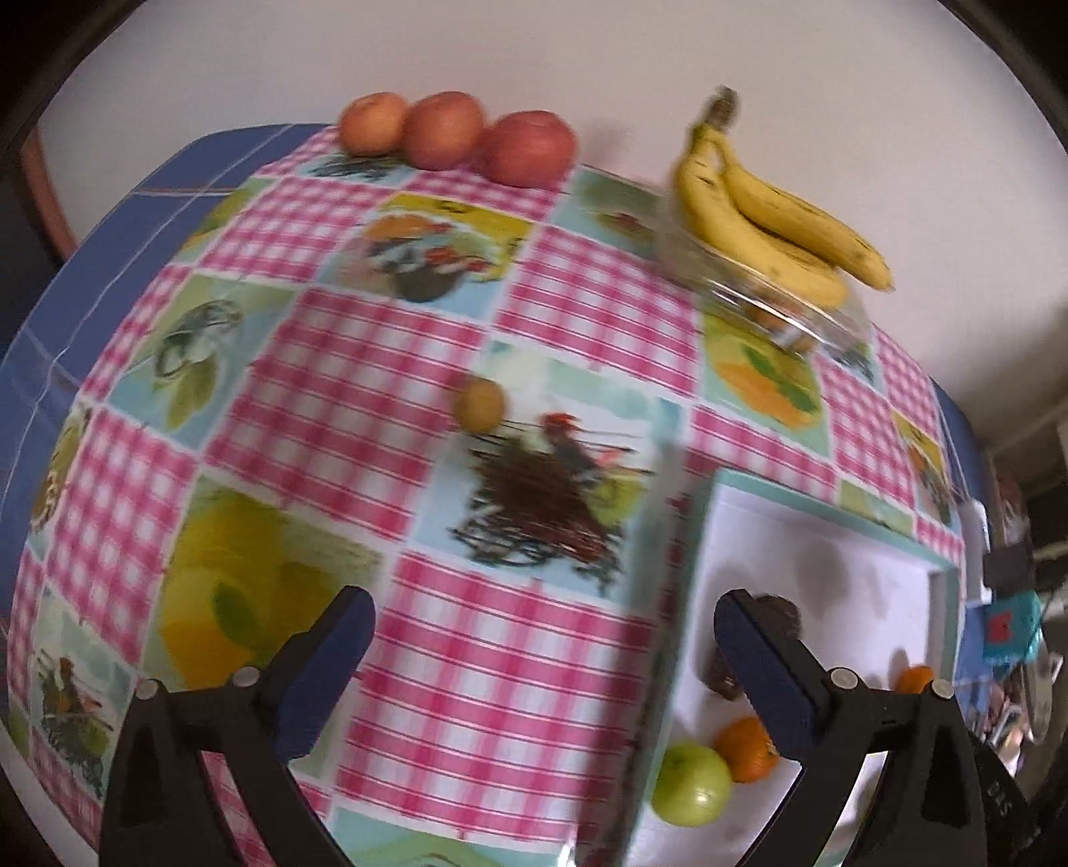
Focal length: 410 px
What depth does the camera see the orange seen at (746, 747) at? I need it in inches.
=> 5.4 in
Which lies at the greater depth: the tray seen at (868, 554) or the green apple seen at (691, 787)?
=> The tray
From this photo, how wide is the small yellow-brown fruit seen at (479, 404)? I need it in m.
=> 0.025 m
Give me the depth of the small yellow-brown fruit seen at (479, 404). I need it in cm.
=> 18.0 cm
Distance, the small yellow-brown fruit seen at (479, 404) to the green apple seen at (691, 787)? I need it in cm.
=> 18.9 cm
